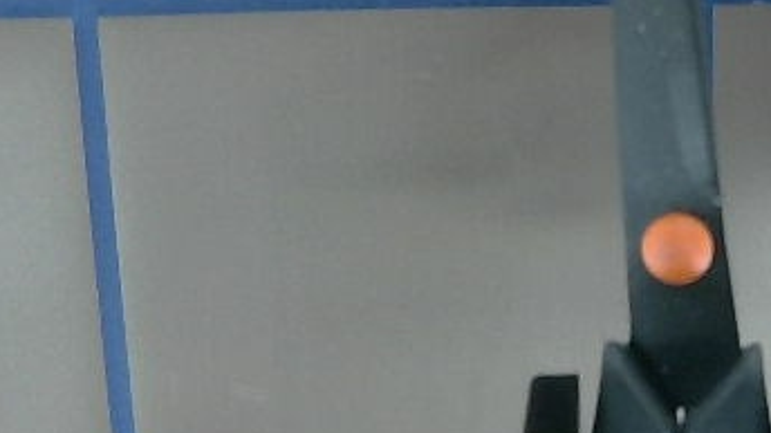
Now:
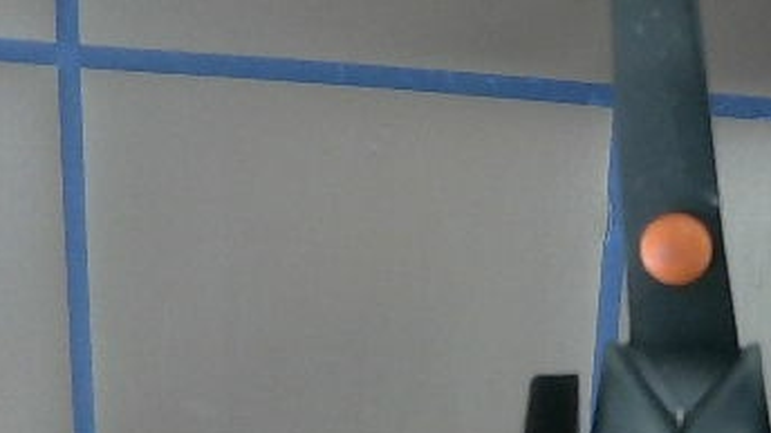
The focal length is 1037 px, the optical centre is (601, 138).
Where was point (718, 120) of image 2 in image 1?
out of view
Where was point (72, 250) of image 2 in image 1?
[99, 225]
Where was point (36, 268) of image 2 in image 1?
[60, 249]
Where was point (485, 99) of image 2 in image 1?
[545, 10]
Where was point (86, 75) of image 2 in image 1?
[103, 25]
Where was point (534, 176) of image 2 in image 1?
[606, 91]
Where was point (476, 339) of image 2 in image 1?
[555, 286]
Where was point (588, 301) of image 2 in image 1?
hidden
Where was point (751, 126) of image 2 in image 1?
out of view
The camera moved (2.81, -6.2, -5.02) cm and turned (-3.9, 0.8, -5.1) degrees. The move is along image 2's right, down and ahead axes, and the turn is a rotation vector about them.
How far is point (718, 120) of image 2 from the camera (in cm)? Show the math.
In image 1: out of view, so can't triangulate
Depth by eye ≈ 44.5 cm
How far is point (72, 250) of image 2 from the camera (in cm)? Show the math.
In image 1: (99, 225)
Lens distortion: small
With the camera's turn undone = (99, 225) rotated by (3.9, -0.8, 5.1) degrees = (79, 109)
Parallax in y = 109 - 250 = -141 px
Pixels from centre = 109 - 138 = -29 px
Depth = (focal length × move down - pixels from centre × move ahead) / parallax = (1037 × (-6.2) - (-29) × (-5.02)) / (-141) = (-6429.4 - 145.58) / (-141) = -6574.98 / (-141) = 46.6 cm
